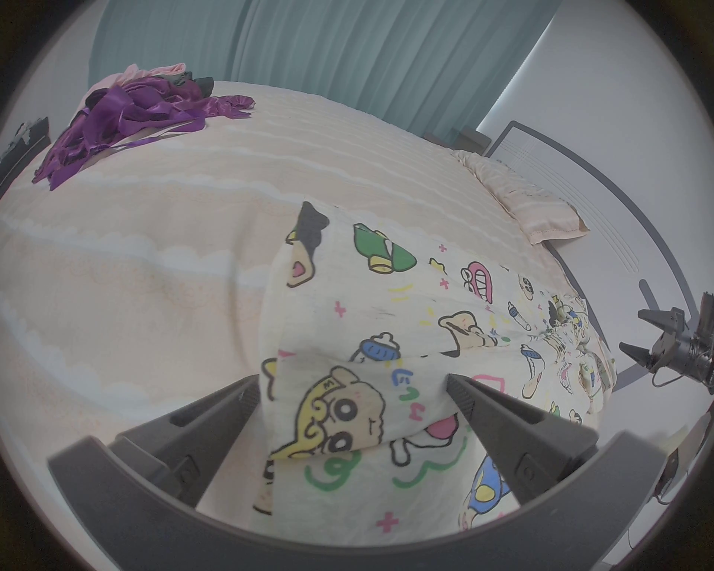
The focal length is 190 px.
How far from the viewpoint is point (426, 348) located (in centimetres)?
9.7

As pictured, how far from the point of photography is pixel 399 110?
102.6 centimetres

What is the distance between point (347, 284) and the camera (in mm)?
105

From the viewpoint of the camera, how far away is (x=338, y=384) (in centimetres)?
7.5

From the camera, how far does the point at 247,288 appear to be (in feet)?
0.29

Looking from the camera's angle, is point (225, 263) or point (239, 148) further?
point (239, 148)

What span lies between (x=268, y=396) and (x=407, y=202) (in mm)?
227

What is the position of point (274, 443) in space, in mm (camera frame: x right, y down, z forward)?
(-31, 60, 57)

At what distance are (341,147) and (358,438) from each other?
33.9cm

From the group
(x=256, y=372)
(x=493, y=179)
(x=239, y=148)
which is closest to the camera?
(x=256, y=372)

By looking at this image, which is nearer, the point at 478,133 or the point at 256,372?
the point at 256,372

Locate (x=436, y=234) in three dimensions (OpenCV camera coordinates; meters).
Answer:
(0.087, -0.056, 0.196)

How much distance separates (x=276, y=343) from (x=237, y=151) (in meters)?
0.21

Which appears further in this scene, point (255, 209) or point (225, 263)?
point (255, 209)

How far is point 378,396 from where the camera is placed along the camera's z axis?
0.08 m

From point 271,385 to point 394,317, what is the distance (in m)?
0.07

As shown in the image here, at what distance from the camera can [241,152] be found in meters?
0.16

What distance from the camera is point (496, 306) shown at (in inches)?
6.41

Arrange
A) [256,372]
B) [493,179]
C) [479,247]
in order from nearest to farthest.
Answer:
[256,372] < [479,247] < [493,179]

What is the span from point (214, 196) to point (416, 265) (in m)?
0.15

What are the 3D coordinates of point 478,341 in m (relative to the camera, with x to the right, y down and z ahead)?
(0.077, 0.036, 0.107)

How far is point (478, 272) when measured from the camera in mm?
171

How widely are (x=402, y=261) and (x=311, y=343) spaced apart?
0.08m
